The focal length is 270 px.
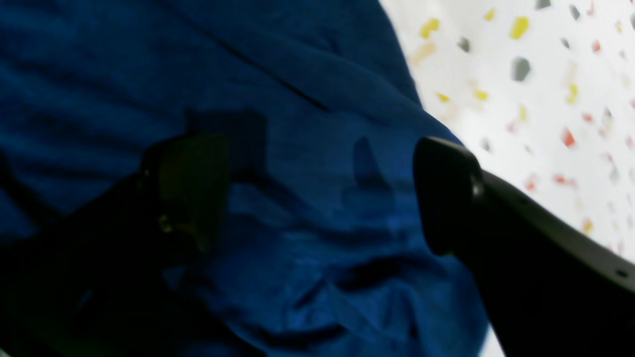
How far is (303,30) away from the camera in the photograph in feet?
0.485

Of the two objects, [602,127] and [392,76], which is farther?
[602,127]

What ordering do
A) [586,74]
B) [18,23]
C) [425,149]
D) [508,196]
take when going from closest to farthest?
[508,196] < [425,149] < [18,23] < [586,74]

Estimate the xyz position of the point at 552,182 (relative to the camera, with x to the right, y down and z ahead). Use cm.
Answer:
(16.1, 0.2, 18.5)

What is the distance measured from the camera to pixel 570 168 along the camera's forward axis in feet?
0.603

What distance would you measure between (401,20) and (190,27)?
0.377 feet

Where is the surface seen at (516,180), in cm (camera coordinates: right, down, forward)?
(13.4, 0.1, 18.3)

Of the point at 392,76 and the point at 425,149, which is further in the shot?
the point at 392,76

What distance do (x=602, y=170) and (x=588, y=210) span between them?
30 millimetres

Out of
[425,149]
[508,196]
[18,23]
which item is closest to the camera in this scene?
[508,196]

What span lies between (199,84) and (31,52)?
83 millimetres

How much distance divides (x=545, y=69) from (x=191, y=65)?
21.1cm

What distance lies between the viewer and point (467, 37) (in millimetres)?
157

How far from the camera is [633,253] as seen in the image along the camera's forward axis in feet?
0.676

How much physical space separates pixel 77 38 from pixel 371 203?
0.574 ft

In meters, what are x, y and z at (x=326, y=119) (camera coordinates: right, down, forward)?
(0.004, -0.029, 0.133)

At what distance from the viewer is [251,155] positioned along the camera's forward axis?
0.434 ft

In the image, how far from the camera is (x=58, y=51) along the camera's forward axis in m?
0.139

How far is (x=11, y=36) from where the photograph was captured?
13.2 cm

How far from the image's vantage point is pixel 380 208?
0.468ft

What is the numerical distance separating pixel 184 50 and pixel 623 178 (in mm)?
300

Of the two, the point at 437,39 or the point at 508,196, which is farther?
the point at 437,39

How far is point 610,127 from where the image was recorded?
179 millimetres
